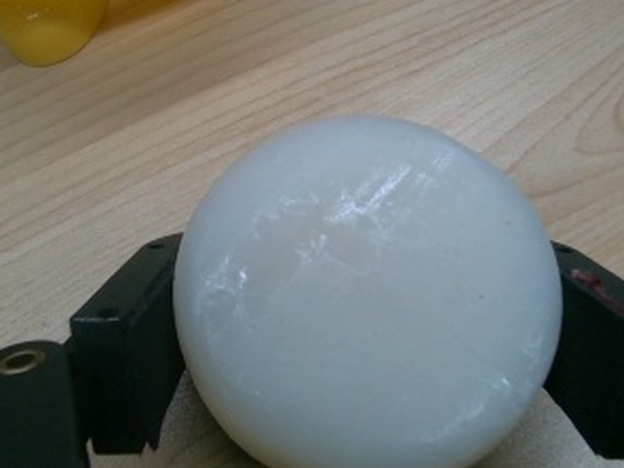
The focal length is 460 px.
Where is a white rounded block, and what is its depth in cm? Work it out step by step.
Pixel: (367, 300)
Edge pixels: (176, 301), (559, 301)
Apparent size = 559 − 176 = 383 px
Real size ≈ 6.0 cm
Distance from the camera = focal length × real size ÷ apparent size = 460 × 6.0 ÷ 383 = 7.2 cm
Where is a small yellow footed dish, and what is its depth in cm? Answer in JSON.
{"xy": [45, 13], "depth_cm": 13.4}
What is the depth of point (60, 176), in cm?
12.5
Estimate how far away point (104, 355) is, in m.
0.066
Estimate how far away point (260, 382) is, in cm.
6.5
